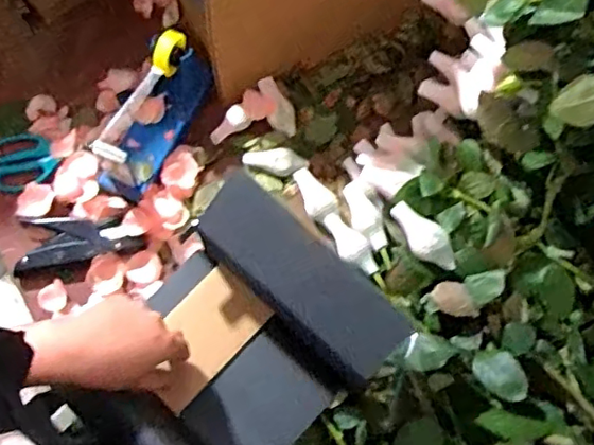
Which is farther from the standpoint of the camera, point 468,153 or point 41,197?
point 41,197

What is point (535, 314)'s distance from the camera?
2.123 ft

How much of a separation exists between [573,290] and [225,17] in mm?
498

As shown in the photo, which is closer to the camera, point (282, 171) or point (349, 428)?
point (349, 428)

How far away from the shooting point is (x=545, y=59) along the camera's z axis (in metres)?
0.541

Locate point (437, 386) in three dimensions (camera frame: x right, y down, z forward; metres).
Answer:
(0.148, 0.172, 0.676)

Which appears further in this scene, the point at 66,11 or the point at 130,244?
the point at 66,11

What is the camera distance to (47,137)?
0.811 metres

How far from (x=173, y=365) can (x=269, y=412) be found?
107 mm

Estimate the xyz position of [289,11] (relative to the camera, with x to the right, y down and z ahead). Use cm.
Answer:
(-1.0, -26.2, 78.7)

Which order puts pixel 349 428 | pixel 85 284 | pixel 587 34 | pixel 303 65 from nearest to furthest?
pixel 587 34
pixel 349 428
pixel 85 284
pixel 303 65

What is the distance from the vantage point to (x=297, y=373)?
647 mm

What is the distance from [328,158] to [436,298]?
26.3 centimetres

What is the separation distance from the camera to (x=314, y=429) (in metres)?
0.654

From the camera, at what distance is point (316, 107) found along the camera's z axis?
2.775 ft

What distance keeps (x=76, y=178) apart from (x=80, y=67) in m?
0.192

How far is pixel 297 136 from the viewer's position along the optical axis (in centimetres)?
83.4

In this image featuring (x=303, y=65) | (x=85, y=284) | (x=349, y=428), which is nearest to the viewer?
(x=349, y=428)

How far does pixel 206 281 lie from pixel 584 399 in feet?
1.297

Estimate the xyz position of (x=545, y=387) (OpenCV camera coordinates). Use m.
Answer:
(0.268, 0.178, 0.700)

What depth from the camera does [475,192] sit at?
67.5cm

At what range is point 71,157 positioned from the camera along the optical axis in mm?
799

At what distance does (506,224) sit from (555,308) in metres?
0.099
